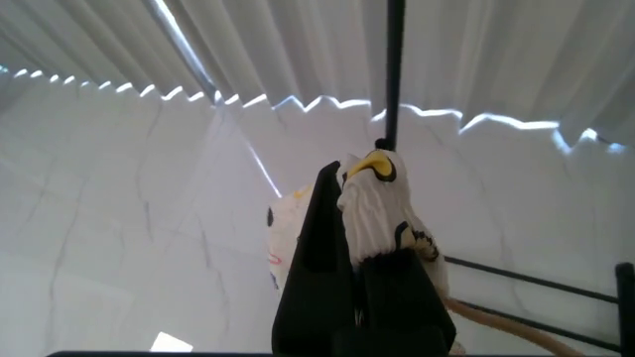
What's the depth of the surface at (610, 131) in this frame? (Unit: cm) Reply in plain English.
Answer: About 123 cm.
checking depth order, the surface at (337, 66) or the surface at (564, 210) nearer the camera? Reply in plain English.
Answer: The surface at (564, 210) is nearer the lens.
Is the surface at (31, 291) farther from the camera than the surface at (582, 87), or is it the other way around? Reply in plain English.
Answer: That would be the surface at (31, 291).
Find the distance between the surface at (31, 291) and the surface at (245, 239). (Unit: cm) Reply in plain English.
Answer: Around 100 cm.
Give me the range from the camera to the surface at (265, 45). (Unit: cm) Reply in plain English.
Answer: Looks like 145 cm.
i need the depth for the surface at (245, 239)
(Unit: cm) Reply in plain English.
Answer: That's 137 cm.
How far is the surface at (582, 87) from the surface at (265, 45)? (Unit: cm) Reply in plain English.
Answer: Close to 126 cm.
